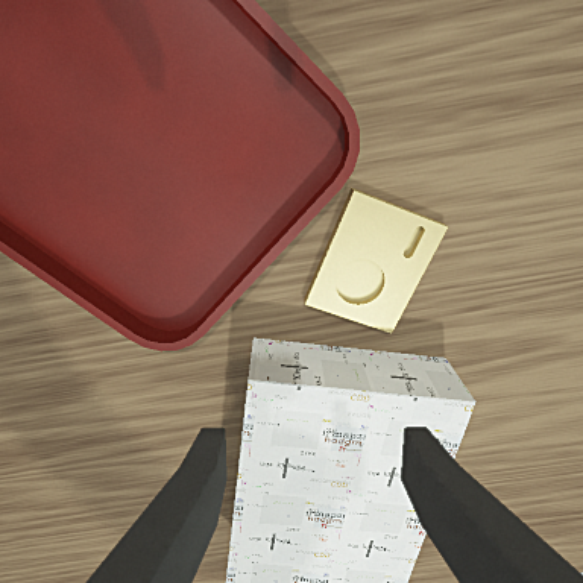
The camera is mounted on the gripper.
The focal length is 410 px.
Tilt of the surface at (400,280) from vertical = 90°
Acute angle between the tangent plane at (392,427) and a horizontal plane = 0°
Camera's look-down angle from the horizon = 67°
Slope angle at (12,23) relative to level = 0°
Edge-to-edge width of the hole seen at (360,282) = 3.3cm
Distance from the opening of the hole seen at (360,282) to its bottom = 0.5cm
